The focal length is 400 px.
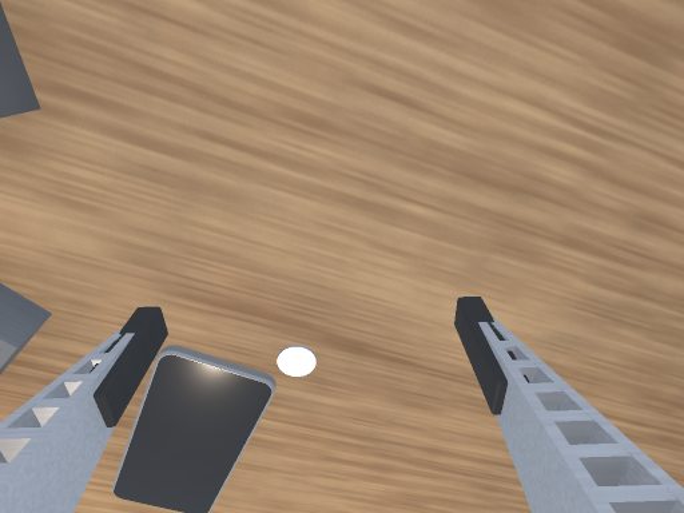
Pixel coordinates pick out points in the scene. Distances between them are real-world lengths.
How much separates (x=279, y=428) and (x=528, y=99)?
254 millimetres

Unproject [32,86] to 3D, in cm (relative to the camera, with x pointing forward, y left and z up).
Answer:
(17.8, 13.7, 7.5)

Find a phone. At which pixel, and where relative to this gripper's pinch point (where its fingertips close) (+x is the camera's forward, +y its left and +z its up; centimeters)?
(191, 430), offset (15.0, 9.2, -10.0)

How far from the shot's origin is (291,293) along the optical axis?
233mm

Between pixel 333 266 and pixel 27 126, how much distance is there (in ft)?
0.524

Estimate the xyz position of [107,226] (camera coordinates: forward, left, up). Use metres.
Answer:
(0.210, 0.122, 0.016)

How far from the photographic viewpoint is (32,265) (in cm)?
21.9

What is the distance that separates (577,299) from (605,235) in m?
0.043

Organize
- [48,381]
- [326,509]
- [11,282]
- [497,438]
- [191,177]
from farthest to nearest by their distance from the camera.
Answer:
[326,509] > [497,438] > [48,381] > [11,282] > [191,177]

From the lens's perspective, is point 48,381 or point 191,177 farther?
point 48,381

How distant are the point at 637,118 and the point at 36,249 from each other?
312 mm

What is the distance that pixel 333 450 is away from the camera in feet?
0.980

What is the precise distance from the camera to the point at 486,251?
22.5cm

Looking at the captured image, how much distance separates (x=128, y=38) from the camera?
6.72 inches

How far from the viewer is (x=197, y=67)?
0.177 meters

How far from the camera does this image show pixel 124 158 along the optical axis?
0.636 ft

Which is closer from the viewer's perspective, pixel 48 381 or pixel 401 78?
pixel 401 78

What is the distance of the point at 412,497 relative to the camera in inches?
12.97

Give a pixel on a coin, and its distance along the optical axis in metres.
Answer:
(297,361), 0.255 metres
